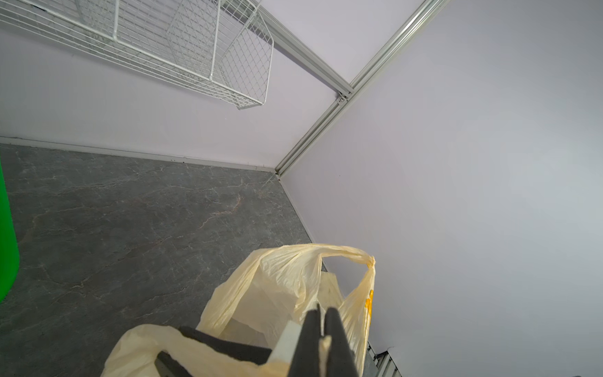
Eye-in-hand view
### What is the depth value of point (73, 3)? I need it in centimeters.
34.4 cm

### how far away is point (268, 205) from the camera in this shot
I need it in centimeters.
77.7 cm

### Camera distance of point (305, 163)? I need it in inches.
36.5 in

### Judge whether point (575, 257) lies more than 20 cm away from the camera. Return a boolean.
true

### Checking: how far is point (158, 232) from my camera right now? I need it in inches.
19.2 in

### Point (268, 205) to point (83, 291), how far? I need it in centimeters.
47.4 cm

